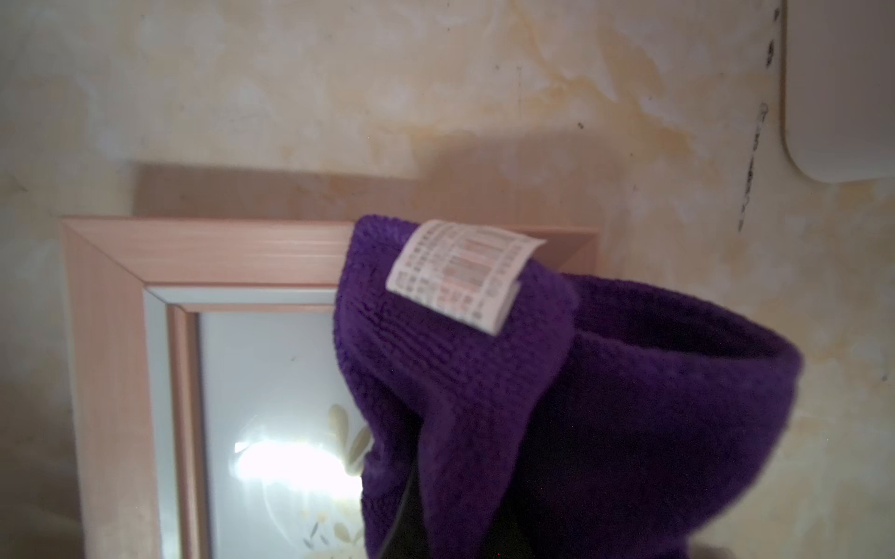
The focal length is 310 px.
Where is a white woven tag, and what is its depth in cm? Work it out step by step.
Pixel: (458, 264)
Opposite edges: (443, 314), (481, 226)
Size in pixels = sqrt((481 - 443)**2 + (314 - 226)**2) = 96 px
Actual size ~ 2.0 cm
Depth = focal length * actual size / size in pixels = 310 * 2.0 / 96 = 6.5 cm
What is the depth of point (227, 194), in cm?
10.0
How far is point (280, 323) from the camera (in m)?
0.100
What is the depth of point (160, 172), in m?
0.098
